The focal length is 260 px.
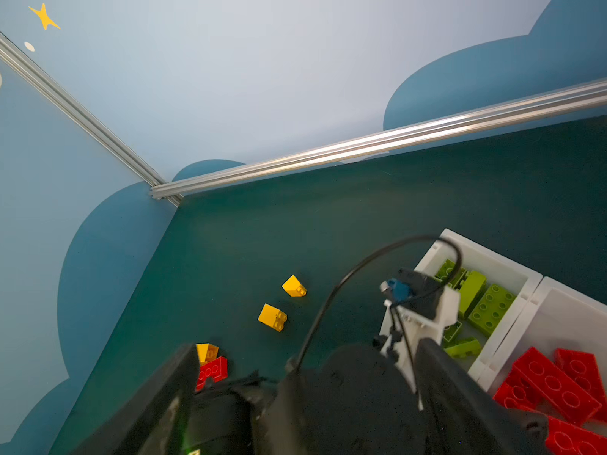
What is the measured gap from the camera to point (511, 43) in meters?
0.396

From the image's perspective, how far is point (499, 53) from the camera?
0.411 m

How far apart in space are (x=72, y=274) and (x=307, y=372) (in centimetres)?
82.1

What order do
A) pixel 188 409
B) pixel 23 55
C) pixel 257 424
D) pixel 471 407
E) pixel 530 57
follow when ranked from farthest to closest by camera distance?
pixel 23 55
pixel 530 57
pixel 257 424
pixel 188 409
pixel 471 407

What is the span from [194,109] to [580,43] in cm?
73.9

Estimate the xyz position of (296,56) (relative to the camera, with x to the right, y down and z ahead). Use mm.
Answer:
(-14, -314, 481)

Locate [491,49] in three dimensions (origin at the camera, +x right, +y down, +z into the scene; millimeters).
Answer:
(308, -273, 409)

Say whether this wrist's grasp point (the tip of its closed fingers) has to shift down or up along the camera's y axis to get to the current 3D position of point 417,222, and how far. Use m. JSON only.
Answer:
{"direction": "up", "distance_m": 0.056}

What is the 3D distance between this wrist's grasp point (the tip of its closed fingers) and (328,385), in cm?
4.8

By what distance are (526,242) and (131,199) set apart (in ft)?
3.299

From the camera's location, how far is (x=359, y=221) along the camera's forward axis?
1.862ft

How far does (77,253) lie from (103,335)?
0.762 ft

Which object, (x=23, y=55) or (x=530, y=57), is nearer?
(x=530, y=57)

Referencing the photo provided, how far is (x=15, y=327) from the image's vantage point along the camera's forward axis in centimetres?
58.2

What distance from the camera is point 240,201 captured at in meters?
0.788

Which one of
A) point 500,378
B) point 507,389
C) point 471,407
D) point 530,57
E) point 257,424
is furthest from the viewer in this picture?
point 530,57

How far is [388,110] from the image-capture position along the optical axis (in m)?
0.543

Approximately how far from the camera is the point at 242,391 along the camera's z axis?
0.183m

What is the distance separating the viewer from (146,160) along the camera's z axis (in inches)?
32.49

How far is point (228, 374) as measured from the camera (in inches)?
20.21

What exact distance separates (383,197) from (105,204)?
797mm

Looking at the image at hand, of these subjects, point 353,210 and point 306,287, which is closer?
point 306,287

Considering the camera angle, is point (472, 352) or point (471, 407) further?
point (472, 352)

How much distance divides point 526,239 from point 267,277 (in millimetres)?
478

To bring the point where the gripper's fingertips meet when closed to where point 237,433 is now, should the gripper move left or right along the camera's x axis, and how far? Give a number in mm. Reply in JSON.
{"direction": "left", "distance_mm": 38}

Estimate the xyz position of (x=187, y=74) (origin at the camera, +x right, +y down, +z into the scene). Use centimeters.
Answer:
(-26.5, -32.8, 55.3)

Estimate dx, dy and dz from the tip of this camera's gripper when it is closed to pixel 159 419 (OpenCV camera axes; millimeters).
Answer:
(-38, 7, -22)
